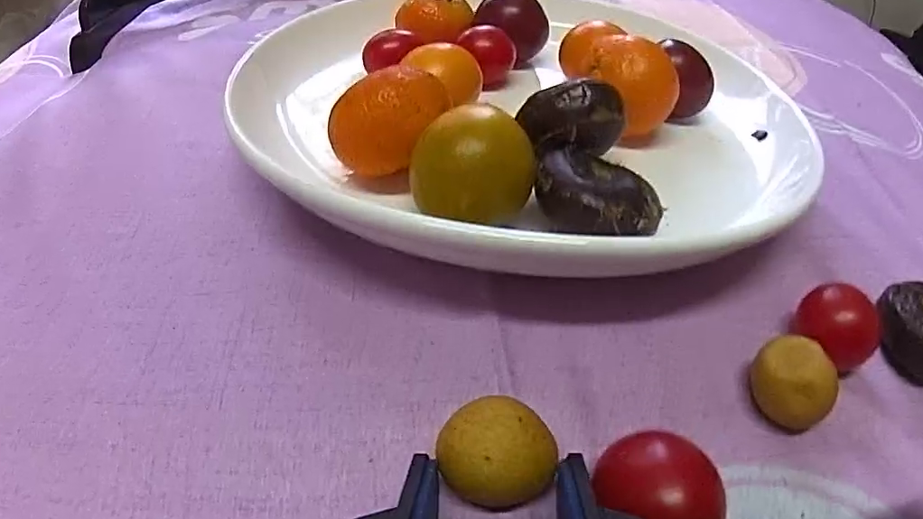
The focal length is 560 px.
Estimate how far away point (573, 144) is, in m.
0.17
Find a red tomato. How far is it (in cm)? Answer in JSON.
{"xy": [657, 477], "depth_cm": 11.1}
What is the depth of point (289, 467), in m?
0.13
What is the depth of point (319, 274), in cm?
16.9
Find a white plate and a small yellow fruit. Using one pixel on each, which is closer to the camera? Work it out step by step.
White plate: pixel (728, 183), depth ≈ 21.4 cm
Small yellow fruit: pixel (497, 452), depth ≈ 11.8 cm
Comparison: 11.8 < 21.4
Answer: small yellow fruit
